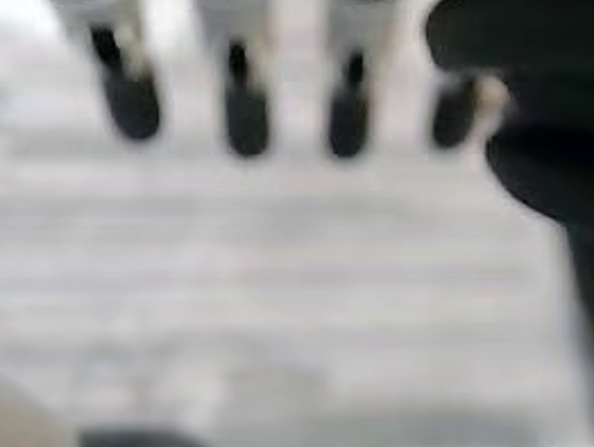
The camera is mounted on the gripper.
Q1. Straight-line distance, the spot at (506, 330) to the spot at (443, 386), in centimetres? No need to be exact. Use a full sentence.
A1. The segment joining the spot at (506, 330) and the spot at (443, 386) has a length of 8cm.

Q2. Straight-line distance, the spot at (504, 311) to the spot at (250, 296), in centimetres? No need to be exact. Use a full sentence.
A2. The segment joining the spot at (504, 311) and the spot at (250, 296) has a length of 22cm.

Q3. Straight-line distance, the spot at (69, 200) to the spot at (100, 334), in centimetres? No need to be exact. Use a full sentence.
A3. The segment joining the spot at (69, 200) and the spot at (100, 334) has a length of 11cm.

Q4. Checking: how far is the spot at (443, 386) from my camera right now, in centimetres? No need to be exact. Use a full sentence.
A4. The spot at (443, 386) sits 54cm from the camera.

Q5. How far off is the spot at (506, 330) from whoever took this picture, in centimetres? No need to be exact. Use a full sentence.
A5. The camera sees the spot at (506, 330) at a depth of 58cm.

